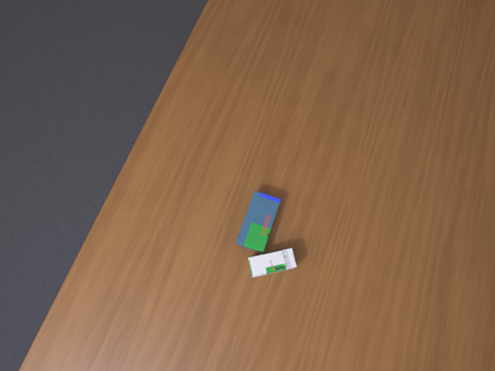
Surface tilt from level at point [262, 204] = 0°
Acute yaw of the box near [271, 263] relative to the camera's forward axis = 76°
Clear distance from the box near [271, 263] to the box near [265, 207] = 0.4 centimeters
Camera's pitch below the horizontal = 71°
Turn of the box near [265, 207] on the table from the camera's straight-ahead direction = 18°
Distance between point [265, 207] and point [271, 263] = 7.9 centimeters
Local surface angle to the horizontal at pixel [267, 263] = 0°
